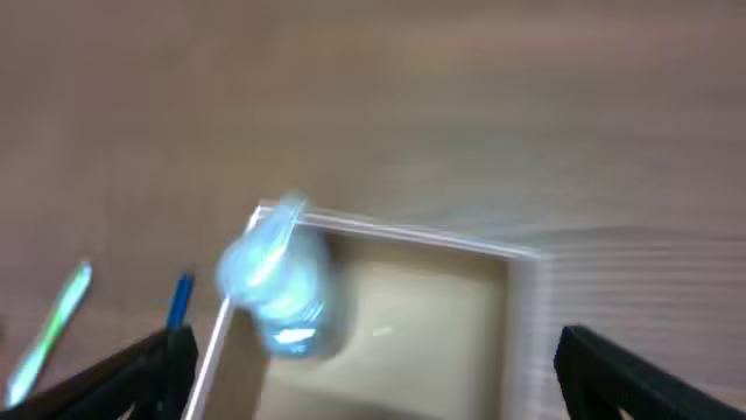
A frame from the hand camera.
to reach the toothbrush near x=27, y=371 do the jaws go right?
no

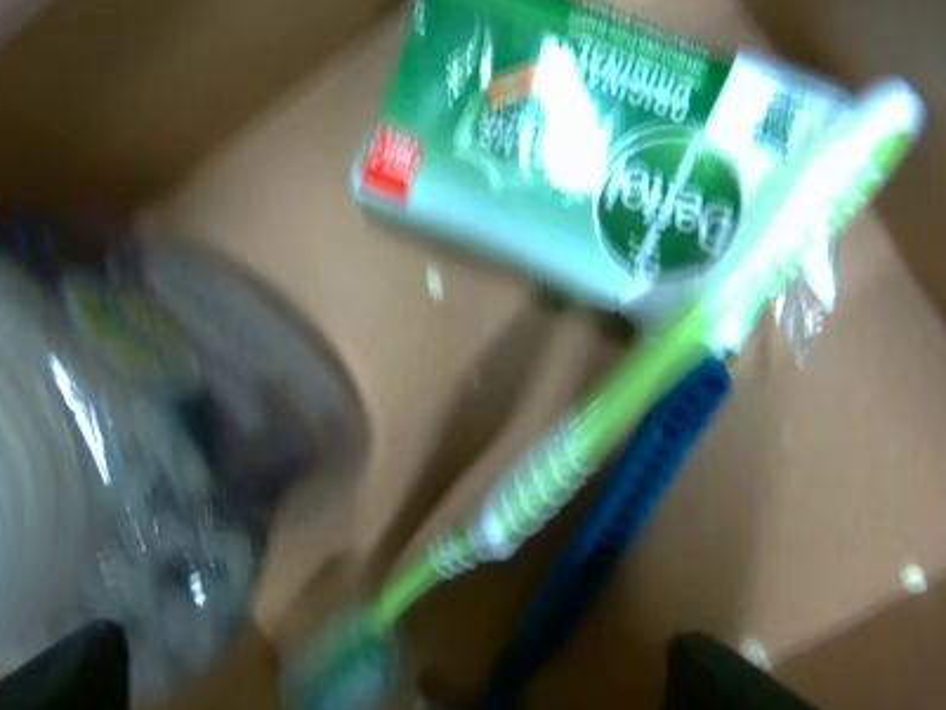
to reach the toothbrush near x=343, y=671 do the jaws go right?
no

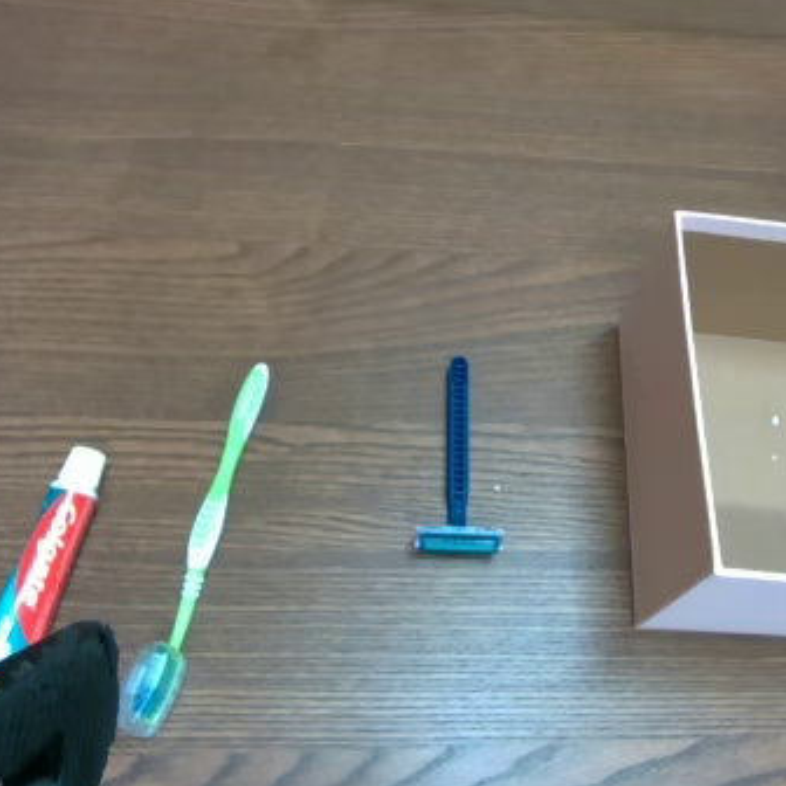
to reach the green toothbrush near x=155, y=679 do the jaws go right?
no

